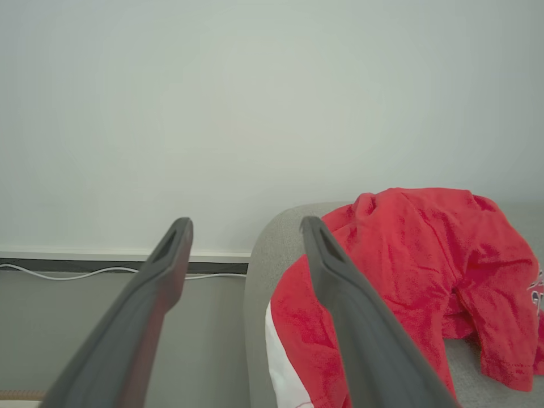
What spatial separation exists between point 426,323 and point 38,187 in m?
0.632

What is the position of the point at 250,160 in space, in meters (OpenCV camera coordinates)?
(-0.040, -0.081, 0.520)

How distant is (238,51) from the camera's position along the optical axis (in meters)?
0.415

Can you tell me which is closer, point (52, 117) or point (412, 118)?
point (52, 117)

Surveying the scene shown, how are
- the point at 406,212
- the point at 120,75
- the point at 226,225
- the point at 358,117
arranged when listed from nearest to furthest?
the point at 406,212 → the point at 120,75 → the point at 358,117 → the point at 226,225

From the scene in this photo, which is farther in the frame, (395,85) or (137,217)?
(137,217)

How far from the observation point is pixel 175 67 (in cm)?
41.3

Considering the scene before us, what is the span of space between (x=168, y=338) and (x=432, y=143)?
60.4 cm

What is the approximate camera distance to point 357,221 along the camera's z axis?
0.255 metres

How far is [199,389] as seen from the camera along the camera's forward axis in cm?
45.3

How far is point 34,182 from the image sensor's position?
1.576 feet

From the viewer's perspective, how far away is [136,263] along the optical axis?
60.9cm

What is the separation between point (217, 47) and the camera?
16.01 inches

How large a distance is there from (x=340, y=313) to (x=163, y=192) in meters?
0.511

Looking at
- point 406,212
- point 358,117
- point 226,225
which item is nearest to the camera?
point 406,212

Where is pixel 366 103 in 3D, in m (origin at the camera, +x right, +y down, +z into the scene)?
(0.156, -0.165, 0.483)

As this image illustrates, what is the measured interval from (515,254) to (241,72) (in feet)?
1.281

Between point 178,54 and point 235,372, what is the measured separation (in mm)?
528

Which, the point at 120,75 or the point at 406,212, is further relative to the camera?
the point at 120,75

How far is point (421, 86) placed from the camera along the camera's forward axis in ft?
1.555

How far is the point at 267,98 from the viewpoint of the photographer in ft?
1.509

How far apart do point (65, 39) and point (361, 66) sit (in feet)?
1.455

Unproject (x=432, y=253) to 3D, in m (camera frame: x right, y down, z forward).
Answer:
(0.118, 0.036, 0.221)
